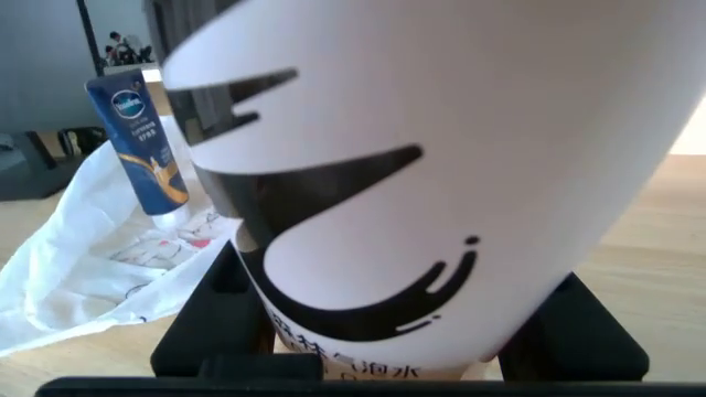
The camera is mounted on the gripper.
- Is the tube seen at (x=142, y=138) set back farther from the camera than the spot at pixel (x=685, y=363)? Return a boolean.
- true
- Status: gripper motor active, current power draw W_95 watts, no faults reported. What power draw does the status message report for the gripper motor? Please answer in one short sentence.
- The reported power draw is W_95 watts.
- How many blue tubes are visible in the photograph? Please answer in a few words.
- One blue tube.
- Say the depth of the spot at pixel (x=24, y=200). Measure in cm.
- ~67.9 cm
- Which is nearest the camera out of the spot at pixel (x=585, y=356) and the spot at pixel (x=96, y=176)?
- the spot at pixel (x=585, y=356)
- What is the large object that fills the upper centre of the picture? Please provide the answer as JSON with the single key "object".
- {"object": "white container with black printed graphics"}
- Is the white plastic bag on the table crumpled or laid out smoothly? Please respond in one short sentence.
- The white plastic bag is crumpled.
